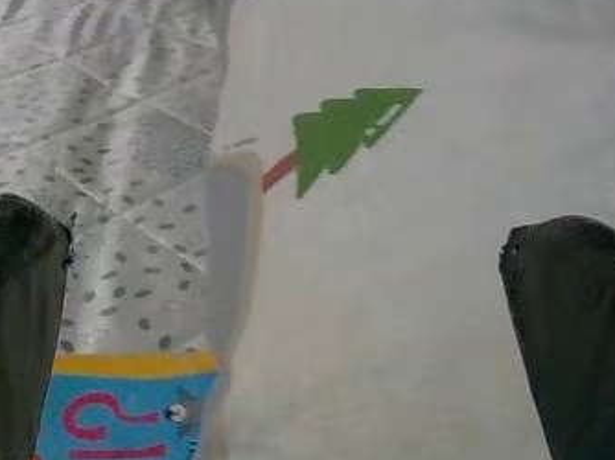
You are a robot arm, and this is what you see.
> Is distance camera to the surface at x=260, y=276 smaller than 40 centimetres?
yep
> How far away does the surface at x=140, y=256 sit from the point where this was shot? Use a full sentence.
The z-distance from the camera to the surface at x=140, y=256 is 39.5 centimetres.
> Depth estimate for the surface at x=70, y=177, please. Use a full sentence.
From the lens, the surface at x=70, y=177 is about 45.3 centimetres away.
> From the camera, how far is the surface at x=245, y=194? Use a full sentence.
The camera is separated from the surface at x=245, y=194 by 26.9 centimetres.
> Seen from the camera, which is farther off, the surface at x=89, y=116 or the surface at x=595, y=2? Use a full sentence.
Given the surface at x=89, y=116 and the surface at x=595, y=2, the farther one from the lens is the surface at x=89, y=116.
